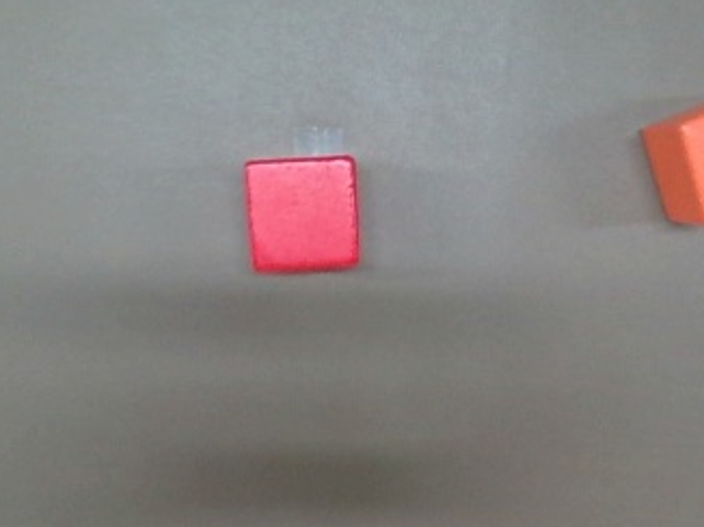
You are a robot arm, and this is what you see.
I'd like to know the width of the red block at pixel (x=303, y=199). (Unit: m) Round it. Number only.
Answer:
0.05
How far away does the red block at pixel (x=303, y=199) sit from the point where this was shot? (Unit: m) Round it. Number only.
Answer:
0.37
